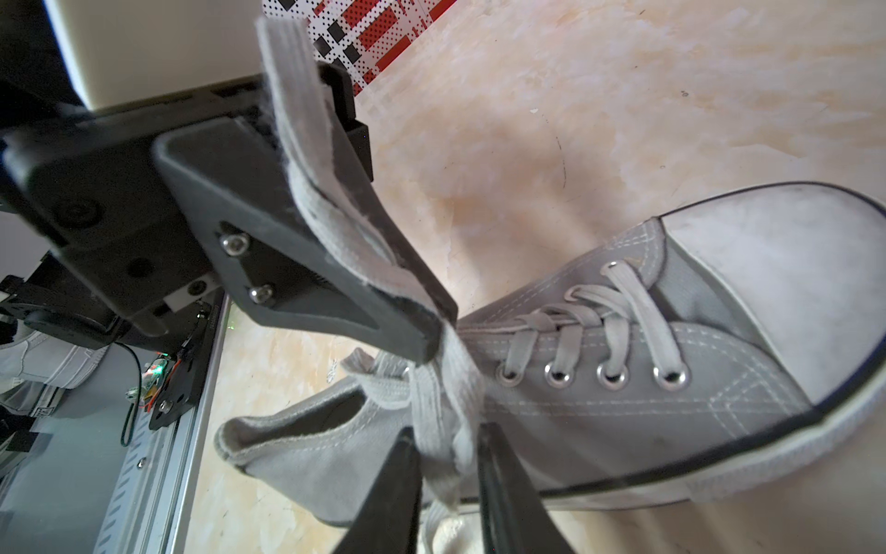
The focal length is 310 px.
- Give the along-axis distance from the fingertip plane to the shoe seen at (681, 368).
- 0.010 metres
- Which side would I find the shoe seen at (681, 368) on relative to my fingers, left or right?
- right
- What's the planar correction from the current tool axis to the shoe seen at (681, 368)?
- 0.071 metres right, then 0.022 metres up
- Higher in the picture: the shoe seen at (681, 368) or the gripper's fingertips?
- the shoe seen at (681, 368)
